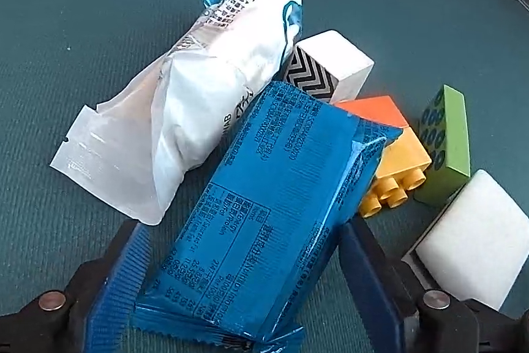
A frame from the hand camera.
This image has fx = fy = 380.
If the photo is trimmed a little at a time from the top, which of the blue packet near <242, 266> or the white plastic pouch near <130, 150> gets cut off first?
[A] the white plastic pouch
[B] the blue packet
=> A
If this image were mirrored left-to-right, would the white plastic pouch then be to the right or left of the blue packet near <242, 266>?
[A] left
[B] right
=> B
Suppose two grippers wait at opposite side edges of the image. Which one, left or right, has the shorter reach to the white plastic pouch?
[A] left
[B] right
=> A
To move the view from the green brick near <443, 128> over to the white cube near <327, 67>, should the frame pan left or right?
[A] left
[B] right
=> A
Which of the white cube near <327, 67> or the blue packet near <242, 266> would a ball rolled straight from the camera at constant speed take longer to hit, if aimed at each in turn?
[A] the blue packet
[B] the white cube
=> B
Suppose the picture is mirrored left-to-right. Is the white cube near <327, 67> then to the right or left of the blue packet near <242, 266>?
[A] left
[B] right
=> A
